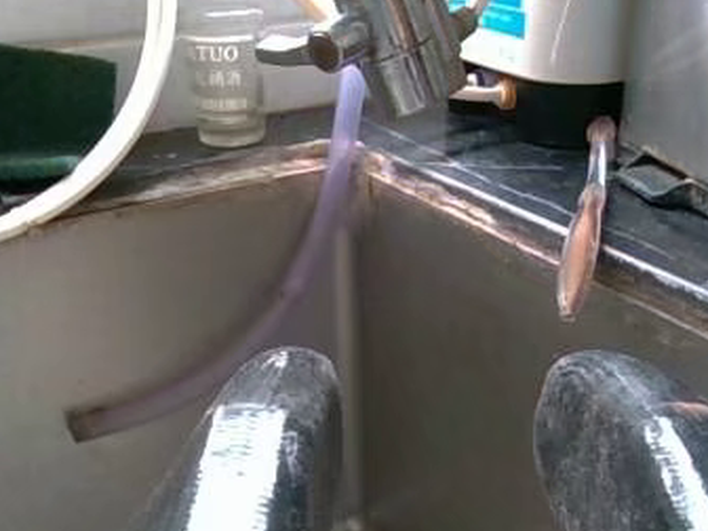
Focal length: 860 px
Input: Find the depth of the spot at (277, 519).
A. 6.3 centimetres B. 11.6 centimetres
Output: A. 6.3 centimetres
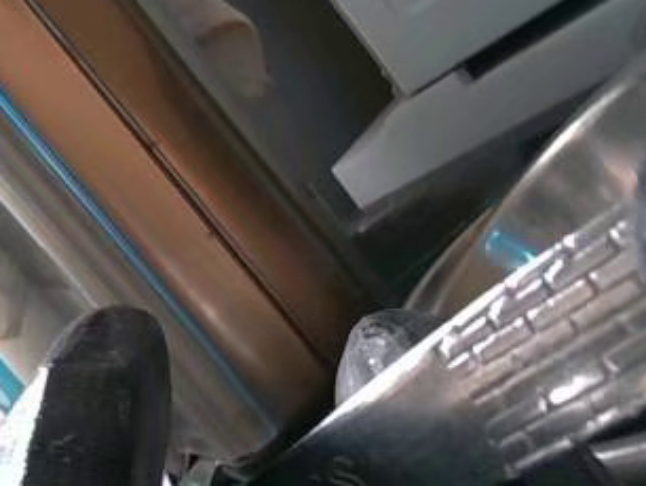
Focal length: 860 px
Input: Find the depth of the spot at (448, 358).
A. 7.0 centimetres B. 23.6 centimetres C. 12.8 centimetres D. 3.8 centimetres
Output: A. 7.0 centimetres
